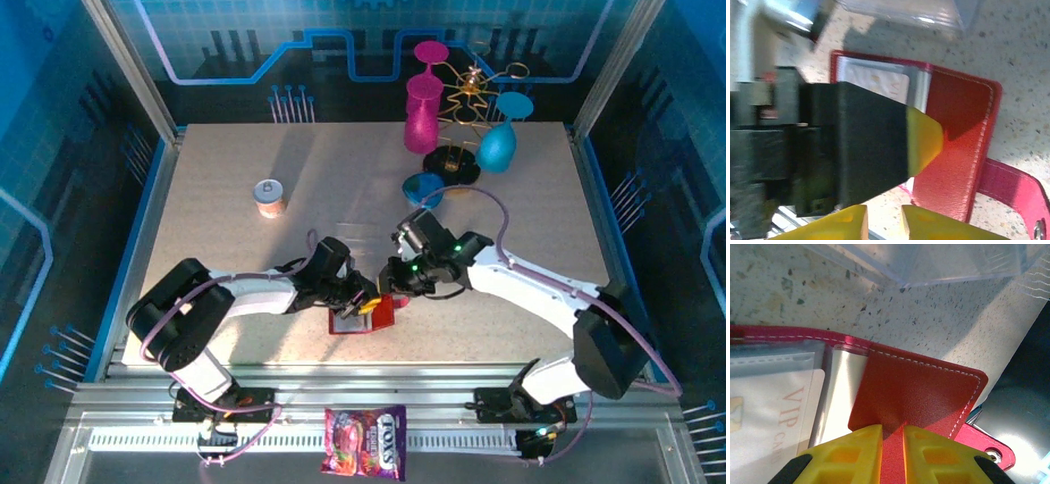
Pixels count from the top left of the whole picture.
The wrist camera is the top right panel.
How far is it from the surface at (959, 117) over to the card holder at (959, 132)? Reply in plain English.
Just about 0.9 cm.
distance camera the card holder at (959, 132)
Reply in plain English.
Roughly 15.9 cm.
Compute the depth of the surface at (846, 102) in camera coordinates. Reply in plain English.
Somewhere near 11.6 cm.
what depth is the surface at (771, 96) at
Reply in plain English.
10.2 cm.
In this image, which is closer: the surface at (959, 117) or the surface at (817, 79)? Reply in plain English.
The surface at (959, 117), by the look of it.
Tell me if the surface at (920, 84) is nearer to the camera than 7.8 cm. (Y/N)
N
